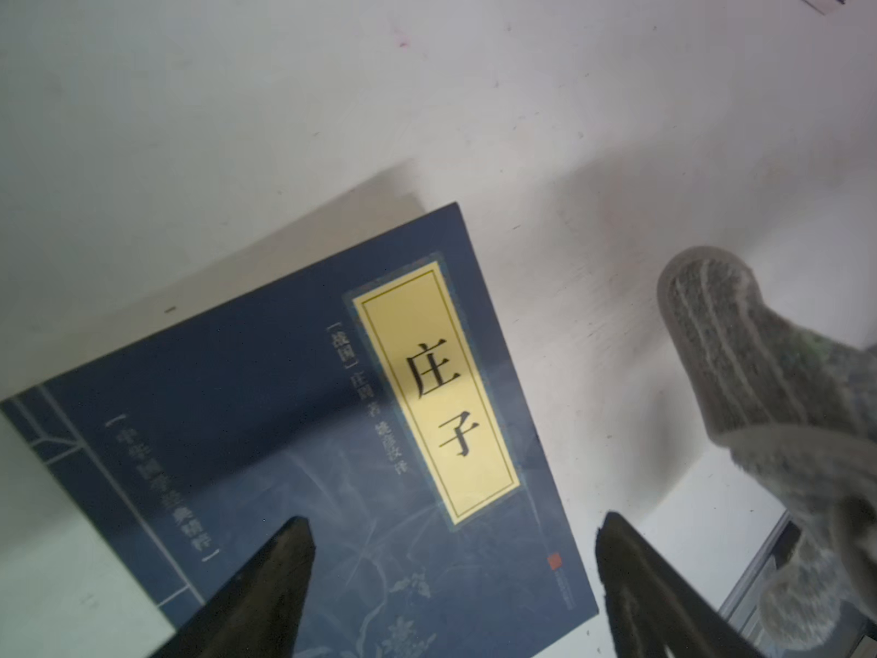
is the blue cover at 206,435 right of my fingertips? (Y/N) N
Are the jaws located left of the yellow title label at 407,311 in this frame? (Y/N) N
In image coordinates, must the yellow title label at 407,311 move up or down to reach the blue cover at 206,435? down
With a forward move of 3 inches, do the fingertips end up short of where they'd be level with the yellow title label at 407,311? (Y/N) N
